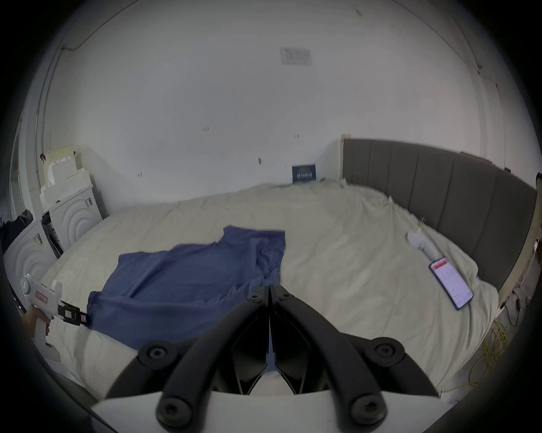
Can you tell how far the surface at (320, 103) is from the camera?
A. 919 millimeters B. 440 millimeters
A

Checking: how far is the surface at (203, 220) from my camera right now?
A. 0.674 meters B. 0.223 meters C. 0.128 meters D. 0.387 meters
A

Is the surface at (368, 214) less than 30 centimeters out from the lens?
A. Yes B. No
B

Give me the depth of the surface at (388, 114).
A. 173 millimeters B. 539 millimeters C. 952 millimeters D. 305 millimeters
C

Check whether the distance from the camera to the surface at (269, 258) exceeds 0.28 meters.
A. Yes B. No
A

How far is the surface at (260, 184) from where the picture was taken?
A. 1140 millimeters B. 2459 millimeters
A

